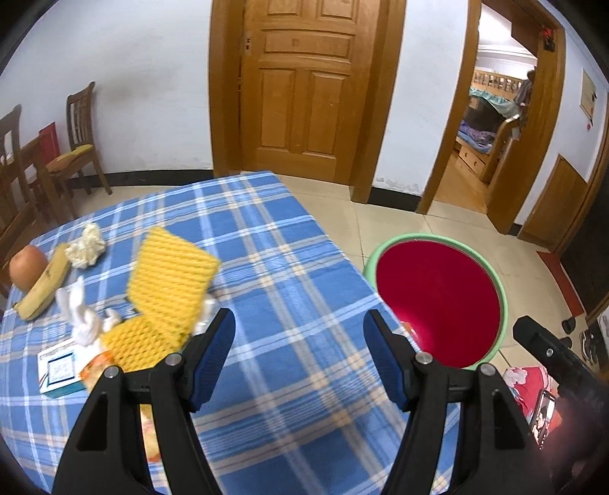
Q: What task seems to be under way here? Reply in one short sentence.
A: A gripper seems to be tidying or sorting items on a table, perhaps putting rubbish into a bin.
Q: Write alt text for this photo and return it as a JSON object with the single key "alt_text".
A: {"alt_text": "Black gripper fingers over a table with fruit, crumpled tissues and yellow netting, in a tiled room with wooden doors."}
Q: Verify: the point at (496, 289) has smaller depth from the camera than the point at (255, 152). True or false?
A: true
Q: farther from camera: the point at (275, 205) or the point at (334, 280)?
A: the point at (275, 205)
Q: How far does the point at (275, 205) sit from the point at (255, 152)? [cm]
A: approx. 131.3 centimetres
Q: Could you estimate how far the blue plaid tablecloth located at (267, 267) is from the camera? [cm]
A: approx. 25.3 centimetres
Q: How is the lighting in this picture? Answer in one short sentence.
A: The room is brightly and fairly evenly lit, so most things are easy to see.
